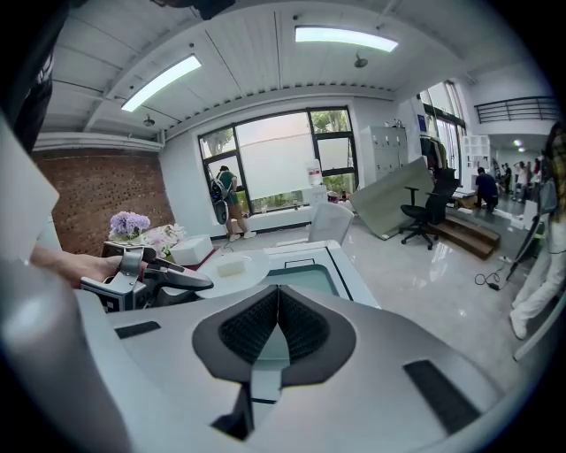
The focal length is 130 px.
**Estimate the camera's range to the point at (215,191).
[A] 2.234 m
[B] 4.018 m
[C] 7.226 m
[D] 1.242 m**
A

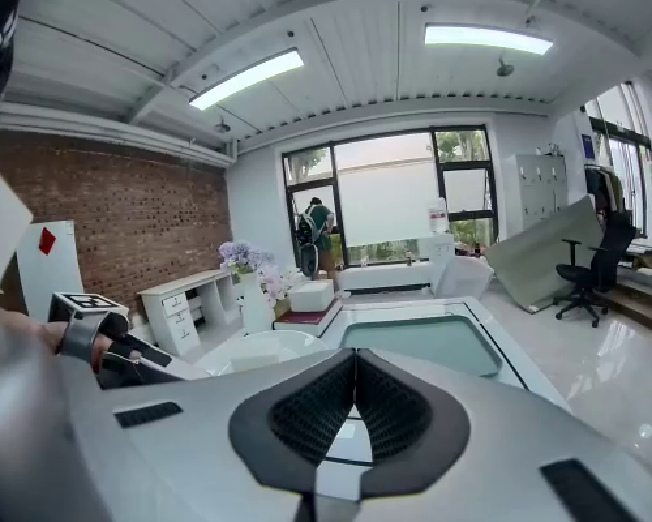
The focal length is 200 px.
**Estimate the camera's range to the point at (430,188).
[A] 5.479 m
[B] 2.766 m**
B

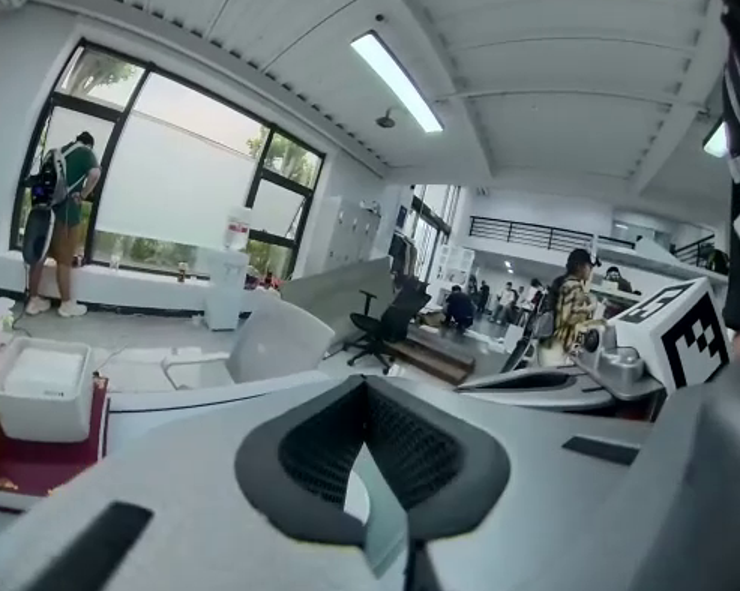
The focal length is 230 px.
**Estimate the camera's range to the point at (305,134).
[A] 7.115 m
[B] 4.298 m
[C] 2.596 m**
C

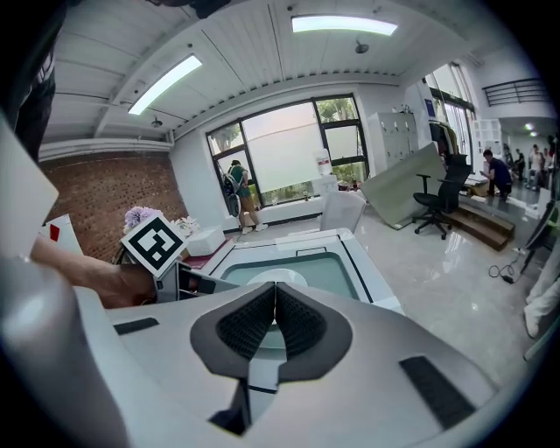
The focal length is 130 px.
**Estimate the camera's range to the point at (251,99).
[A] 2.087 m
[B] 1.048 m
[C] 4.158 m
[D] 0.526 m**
A

